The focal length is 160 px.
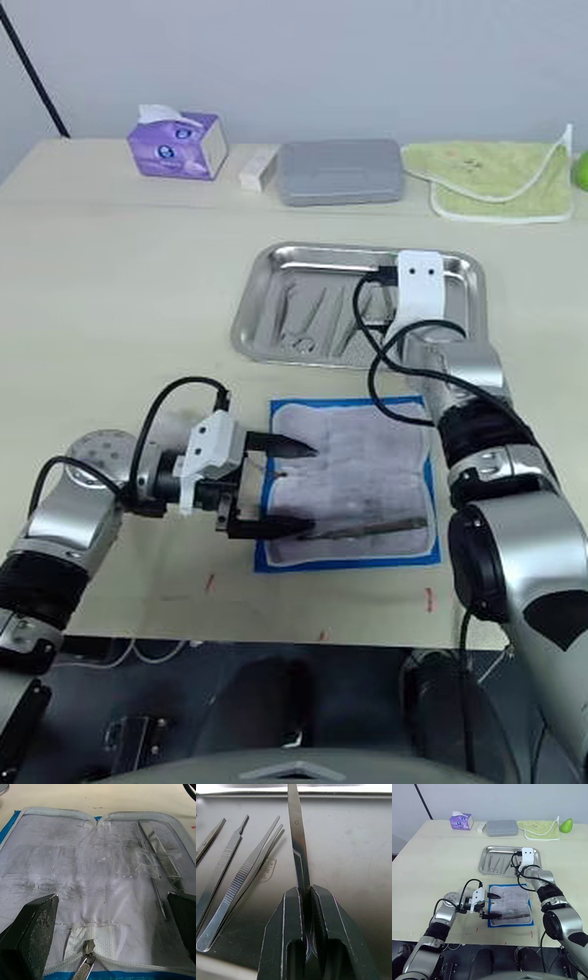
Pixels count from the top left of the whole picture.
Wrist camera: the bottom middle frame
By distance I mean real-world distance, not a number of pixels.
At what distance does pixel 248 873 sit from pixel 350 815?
0.110m

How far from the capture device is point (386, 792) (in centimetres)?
16.0

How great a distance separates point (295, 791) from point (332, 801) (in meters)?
0.059

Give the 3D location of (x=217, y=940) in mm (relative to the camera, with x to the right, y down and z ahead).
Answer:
(-53, 41, 109)

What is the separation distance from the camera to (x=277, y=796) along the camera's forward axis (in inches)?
6.86

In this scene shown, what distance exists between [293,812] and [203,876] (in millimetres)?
96

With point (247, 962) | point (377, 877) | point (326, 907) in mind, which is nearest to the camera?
point (326, 907)

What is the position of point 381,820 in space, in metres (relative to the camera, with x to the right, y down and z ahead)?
(0.079, -0.056, 0.147)

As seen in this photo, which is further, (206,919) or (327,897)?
(206,919)

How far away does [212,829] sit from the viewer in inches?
6.63

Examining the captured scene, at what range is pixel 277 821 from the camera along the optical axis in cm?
15.8

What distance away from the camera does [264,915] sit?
11.3 cm

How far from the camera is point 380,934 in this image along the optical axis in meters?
0.102

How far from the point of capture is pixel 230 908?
11.9cm

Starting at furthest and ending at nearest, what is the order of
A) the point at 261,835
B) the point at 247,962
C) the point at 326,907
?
the point at 261,835 → the point at 247,962 → the point at 326,907

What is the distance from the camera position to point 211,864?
0.474 feet

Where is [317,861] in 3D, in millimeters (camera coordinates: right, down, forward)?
(19, -17, 132)

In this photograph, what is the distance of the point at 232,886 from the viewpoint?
0.426 ft

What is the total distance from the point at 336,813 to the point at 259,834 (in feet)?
0.254

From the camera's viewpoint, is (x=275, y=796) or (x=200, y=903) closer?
(x=200, y=903)

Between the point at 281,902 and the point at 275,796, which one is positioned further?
the point at 275,796

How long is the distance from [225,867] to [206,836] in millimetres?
54

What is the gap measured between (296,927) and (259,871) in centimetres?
8.3
